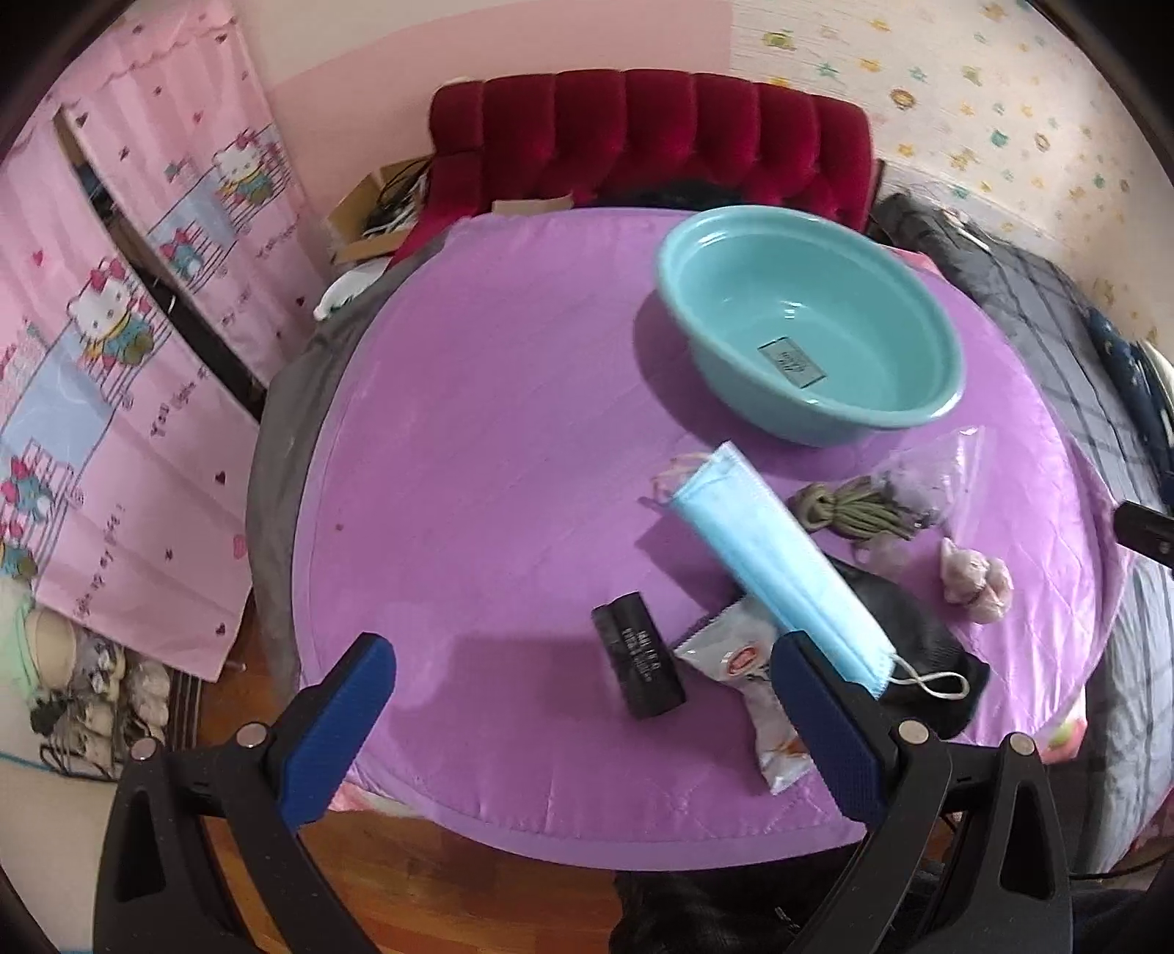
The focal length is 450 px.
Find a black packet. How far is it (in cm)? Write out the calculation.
Position in the image: (642, 660)
Endpoints: (612, 667), (665, 645)
Span in pixels = sqrt((665 - 612)^2 + (667 - 645)^2) = 57 px
True span ≈ 3.4 cm
Distance = focal length * true span / span in pixels = 450 * 3.4 / 57 = 26.8 cm
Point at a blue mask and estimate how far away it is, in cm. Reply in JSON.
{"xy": [723, 501], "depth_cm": 22.4}
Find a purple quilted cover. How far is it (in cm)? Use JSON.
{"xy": [507, 409], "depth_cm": 36.5}
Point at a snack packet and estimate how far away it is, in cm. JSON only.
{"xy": [731, 647], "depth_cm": 23.9}
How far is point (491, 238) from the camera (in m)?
0.480
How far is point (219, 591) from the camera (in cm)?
89.6
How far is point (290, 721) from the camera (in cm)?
6.8
